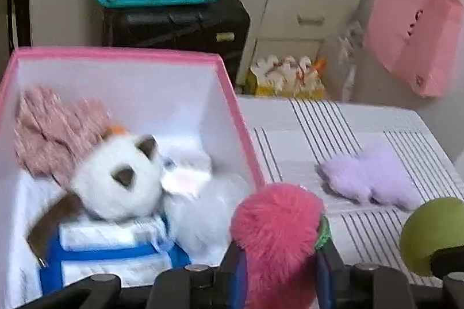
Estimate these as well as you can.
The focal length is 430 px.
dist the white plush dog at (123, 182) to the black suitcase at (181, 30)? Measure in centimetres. 70.6 centimetres
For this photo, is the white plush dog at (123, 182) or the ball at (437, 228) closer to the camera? the ball
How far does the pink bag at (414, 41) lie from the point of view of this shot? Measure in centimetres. 107.6 centimetres
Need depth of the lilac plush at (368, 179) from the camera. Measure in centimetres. 46.3 centimetres
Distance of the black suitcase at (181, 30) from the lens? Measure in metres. 0.954 metres
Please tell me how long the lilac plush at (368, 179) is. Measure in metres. 0.110 metres
